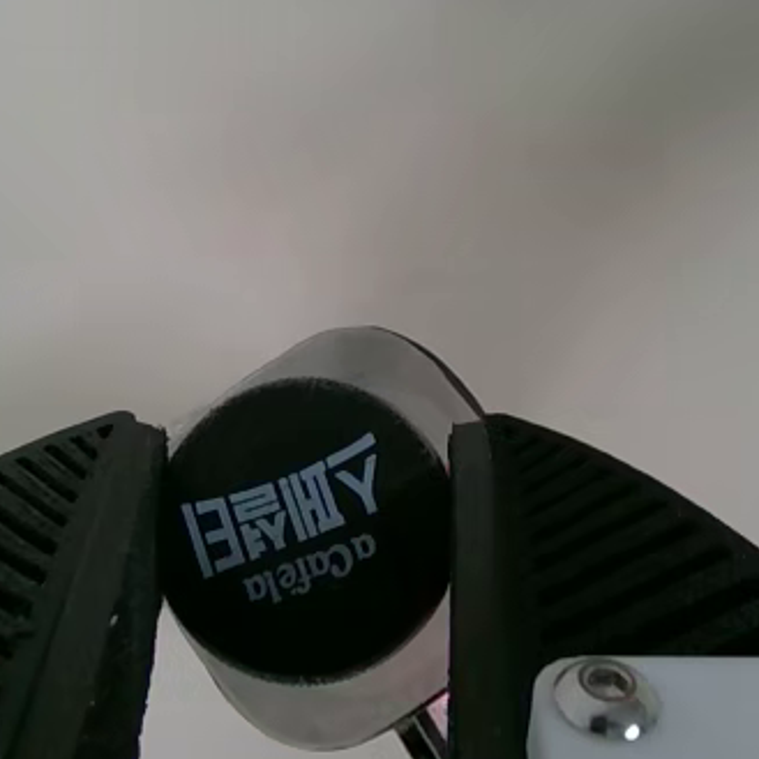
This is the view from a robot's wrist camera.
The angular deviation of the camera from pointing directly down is 16 degrees.
